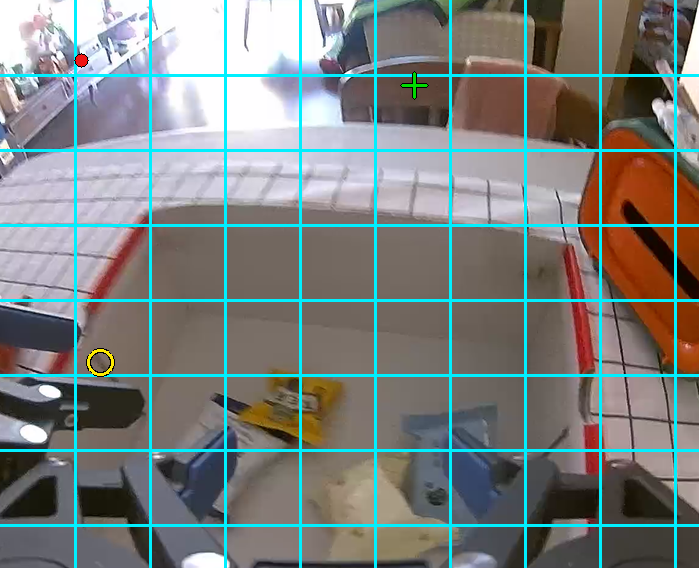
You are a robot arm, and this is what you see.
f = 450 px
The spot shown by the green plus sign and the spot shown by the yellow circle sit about 0.608 m from each other.
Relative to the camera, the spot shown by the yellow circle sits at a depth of 0.241 m.
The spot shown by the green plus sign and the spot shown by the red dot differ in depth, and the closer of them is the spot shown by the green plus sign.
